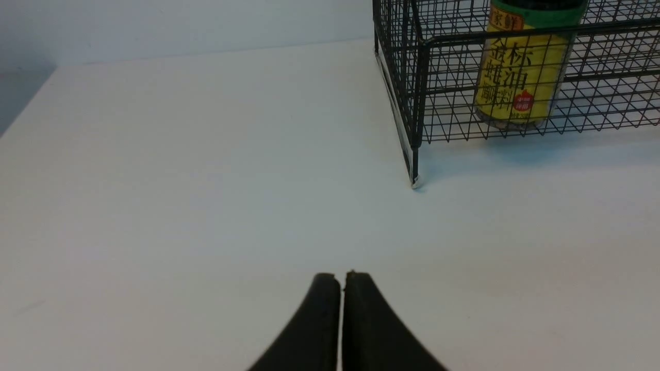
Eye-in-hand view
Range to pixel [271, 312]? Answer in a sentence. Relative to the camera, pixel [271, 312] sits at a depth of 28.0 centimetres.
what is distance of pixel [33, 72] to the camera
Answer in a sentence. The picture puts pixel [33, 72] at a depth of 54.7 centimetres.
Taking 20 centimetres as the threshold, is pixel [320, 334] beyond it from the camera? nope
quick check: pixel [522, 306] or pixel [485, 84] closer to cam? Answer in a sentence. Of pixel [522, 306] and pixel [485, 84], the lower depth value goes to pixel [522, 306].
